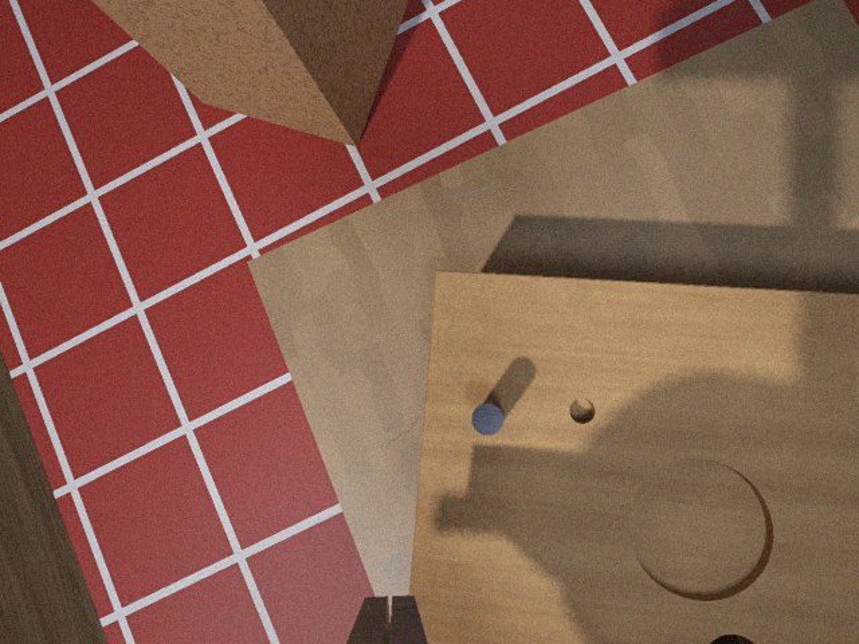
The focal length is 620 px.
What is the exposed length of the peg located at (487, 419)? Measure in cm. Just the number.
2.7

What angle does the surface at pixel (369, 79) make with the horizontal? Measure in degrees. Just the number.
90

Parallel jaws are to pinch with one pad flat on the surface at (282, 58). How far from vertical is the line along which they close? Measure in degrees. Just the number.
90

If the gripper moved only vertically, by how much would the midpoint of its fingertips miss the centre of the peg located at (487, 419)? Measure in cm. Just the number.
4.3

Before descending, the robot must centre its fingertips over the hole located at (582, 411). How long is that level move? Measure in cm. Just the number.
5.9

